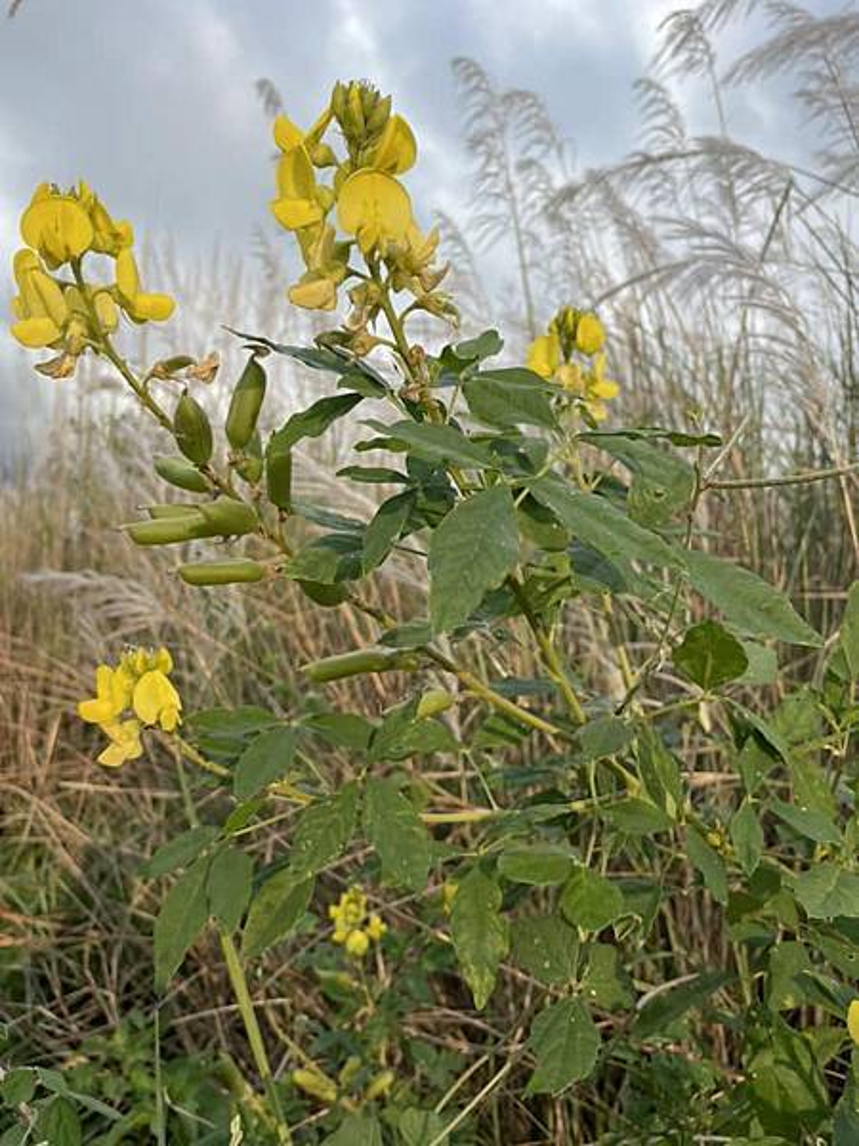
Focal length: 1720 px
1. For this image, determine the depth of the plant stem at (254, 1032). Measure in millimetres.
Looks like 744 mm.
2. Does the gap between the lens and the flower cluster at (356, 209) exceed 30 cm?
yep
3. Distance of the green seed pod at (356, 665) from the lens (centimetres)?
Depth: 58.4 cm.
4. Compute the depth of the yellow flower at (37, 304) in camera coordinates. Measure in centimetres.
Roughly 56.9 cm.
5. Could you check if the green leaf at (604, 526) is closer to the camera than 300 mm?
nope
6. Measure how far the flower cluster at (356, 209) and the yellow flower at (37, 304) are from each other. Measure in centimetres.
About 11.4 cm apart.
